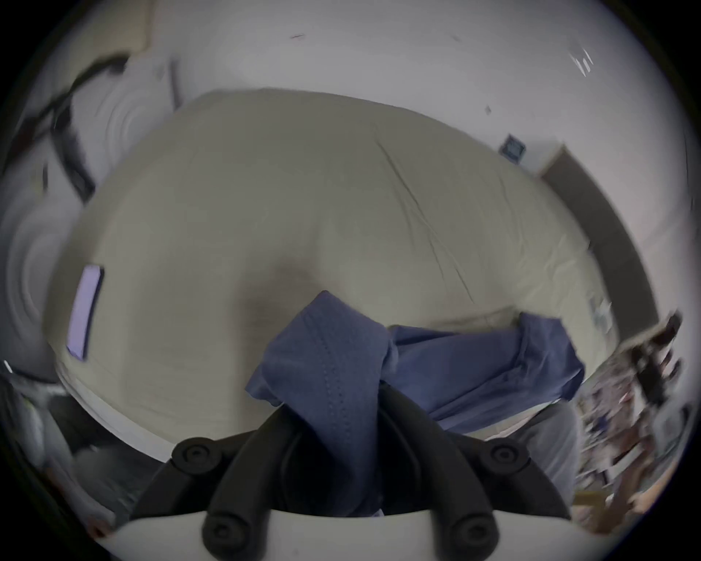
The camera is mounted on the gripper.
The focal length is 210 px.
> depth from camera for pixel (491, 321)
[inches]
10.2 inches
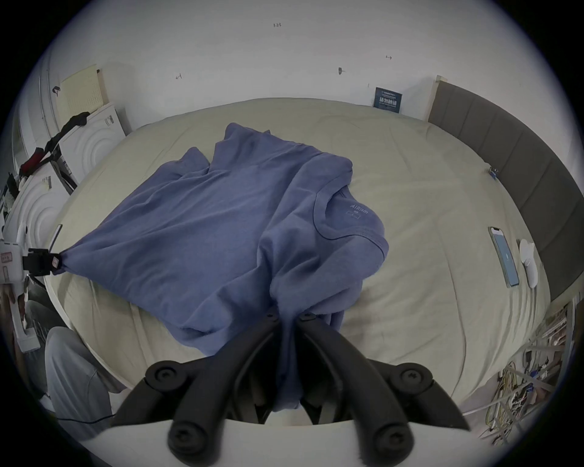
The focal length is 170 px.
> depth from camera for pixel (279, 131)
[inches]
15.0 inches
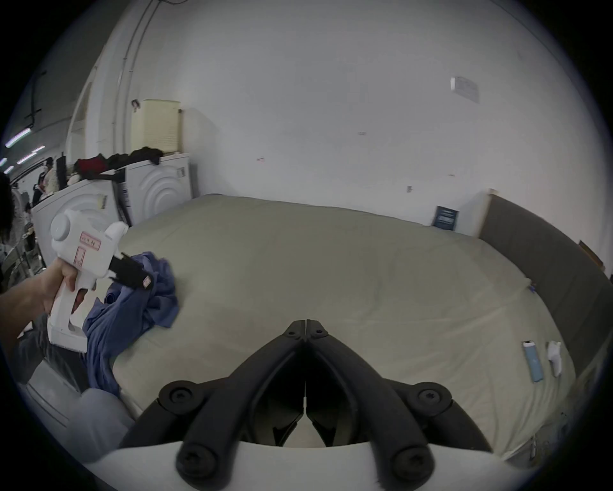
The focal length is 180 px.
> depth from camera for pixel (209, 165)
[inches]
44.8 inches
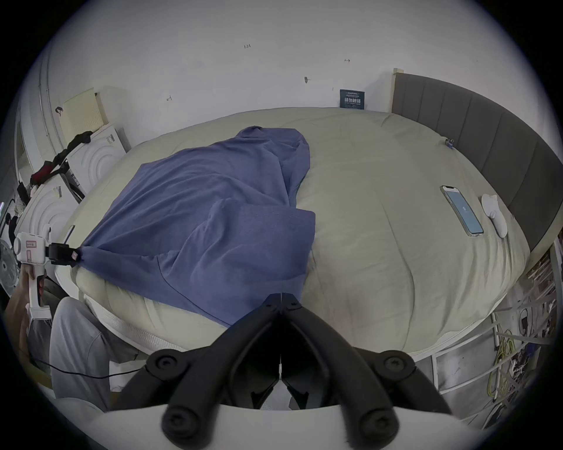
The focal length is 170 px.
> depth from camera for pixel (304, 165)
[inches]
13.1 inches
